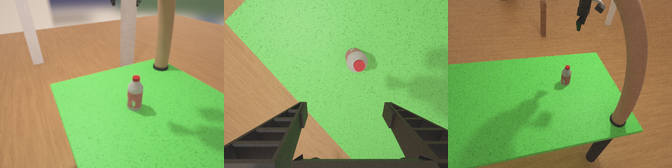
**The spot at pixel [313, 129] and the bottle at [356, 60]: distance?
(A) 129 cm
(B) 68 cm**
(A) 129 cm

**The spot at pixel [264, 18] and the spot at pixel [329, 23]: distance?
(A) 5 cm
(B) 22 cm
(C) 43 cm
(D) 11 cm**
(B) 22 cm

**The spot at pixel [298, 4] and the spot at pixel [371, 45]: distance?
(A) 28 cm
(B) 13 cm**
(A) 28 cm

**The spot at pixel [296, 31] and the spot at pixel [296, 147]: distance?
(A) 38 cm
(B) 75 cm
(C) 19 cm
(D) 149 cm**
(D) 149 cm

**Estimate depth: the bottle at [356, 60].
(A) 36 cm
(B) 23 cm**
(A) 36 cm

